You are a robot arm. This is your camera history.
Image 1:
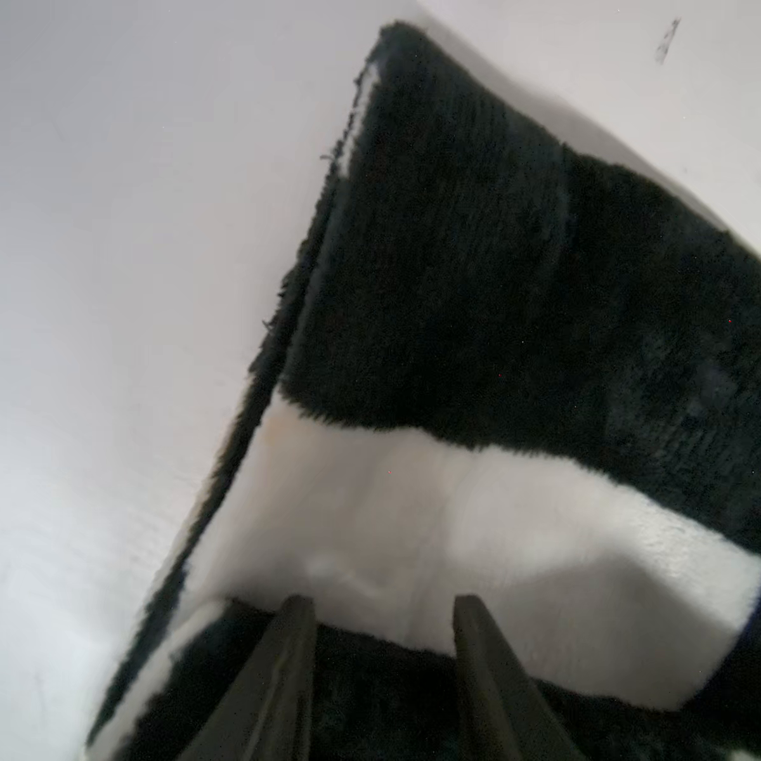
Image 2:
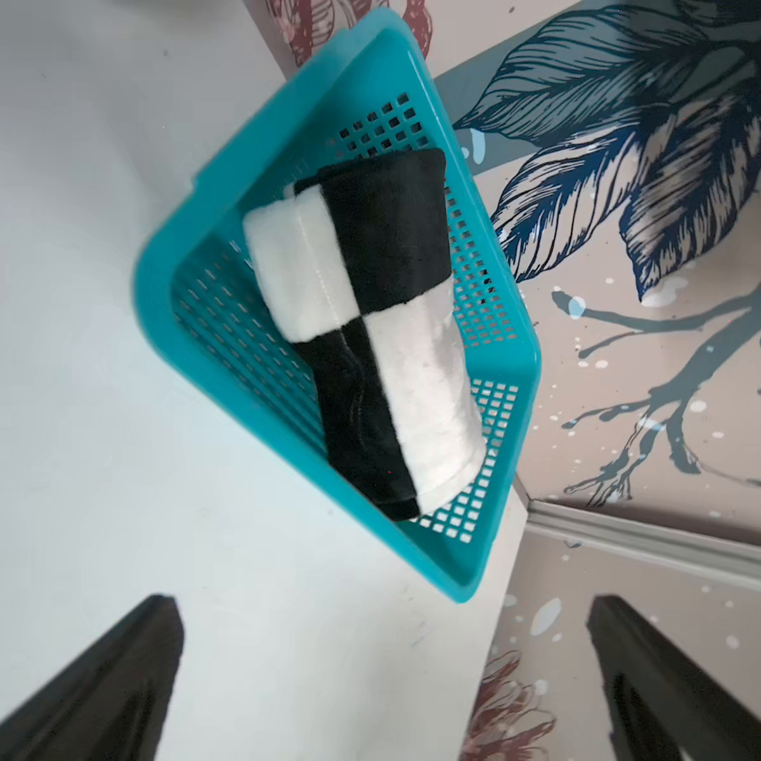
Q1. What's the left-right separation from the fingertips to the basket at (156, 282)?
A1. 92 millimetres to the left.

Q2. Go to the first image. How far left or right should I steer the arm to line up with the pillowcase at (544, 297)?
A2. 36 millimetres to the right.

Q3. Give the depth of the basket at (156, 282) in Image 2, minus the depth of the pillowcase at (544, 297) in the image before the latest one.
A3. 67 millimetres.

